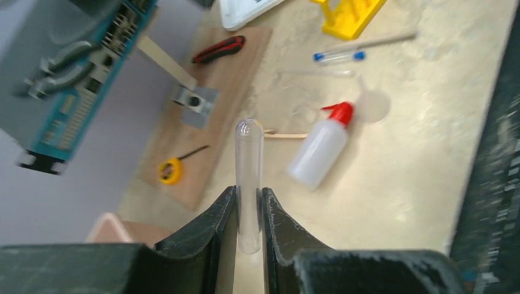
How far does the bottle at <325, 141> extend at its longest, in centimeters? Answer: around 14.7 centimeters
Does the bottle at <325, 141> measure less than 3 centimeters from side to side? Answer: no
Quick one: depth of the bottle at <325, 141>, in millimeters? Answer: around 409 millimeters
